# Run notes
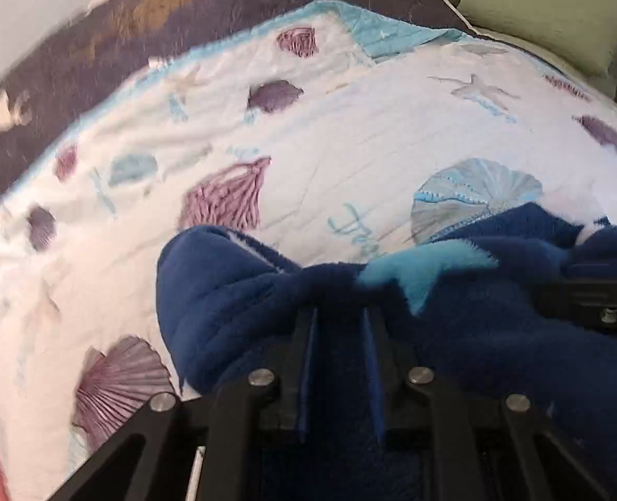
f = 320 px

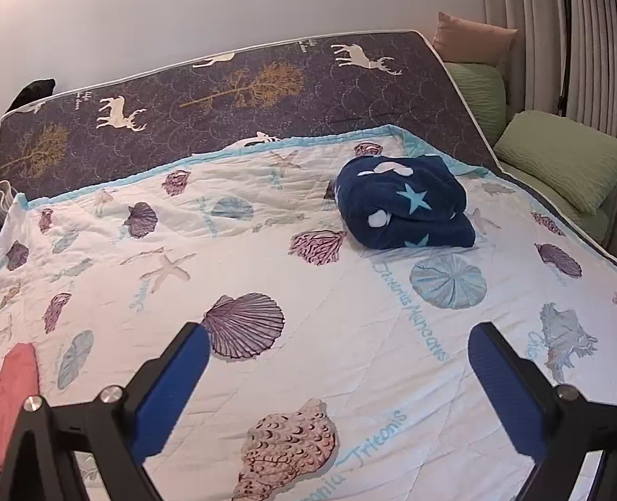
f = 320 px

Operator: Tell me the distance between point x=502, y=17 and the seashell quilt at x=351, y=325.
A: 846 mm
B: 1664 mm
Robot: B
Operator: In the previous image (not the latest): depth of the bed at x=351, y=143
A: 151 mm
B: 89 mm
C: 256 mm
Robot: C
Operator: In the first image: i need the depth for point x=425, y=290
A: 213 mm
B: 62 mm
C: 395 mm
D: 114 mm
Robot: D
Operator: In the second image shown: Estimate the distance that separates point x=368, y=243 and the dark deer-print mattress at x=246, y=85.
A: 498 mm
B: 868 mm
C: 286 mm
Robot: B
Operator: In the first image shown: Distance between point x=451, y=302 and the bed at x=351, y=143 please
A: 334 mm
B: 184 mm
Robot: B
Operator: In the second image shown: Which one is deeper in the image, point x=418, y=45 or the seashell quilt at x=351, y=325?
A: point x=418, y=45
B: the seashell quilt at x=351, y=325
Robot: A
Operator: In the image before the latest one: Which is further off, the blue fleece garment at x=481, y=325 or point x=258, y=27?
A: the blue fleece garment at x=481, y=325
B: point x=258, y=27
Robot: B
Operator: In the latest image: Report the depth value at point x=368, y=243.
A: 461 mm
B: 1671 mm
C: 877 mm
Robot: A
